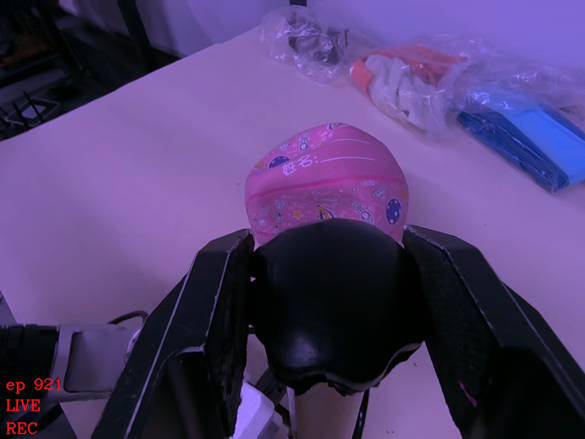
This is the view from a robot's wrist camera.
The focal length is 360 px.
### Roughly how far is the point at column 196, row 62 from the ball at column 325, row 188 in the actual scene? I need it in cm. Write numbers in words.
fifty-nine centimetres

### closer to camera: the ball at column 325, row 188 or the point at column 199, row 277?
the point at column 199, row 277

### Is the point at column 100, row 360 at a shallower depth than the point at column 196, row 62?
yes

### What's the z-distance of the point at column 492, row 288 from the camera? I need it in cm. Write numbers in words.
six centimetres

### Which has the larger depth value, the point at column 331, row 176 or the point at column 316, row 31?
the point at column 316, row 31

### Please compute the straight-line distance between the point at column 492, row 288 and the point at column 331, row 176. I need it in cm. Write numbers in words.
twenty-six centimetres

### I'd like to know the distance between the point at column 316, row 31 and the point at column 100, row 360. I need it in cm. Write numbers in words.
sixty-five centimetres

